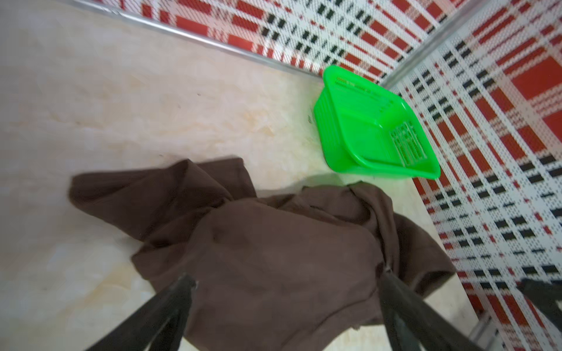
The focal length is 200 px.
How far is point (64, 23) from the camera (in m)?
0.30
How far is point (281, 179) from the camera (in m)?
0.39
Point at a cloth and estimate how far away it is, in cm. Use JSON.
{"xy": [285, 259], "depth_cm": 23.7}
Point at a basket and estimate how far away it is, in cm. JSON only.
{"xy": [373, 139], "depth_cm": 62.3}
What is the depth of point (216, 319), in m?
0.23
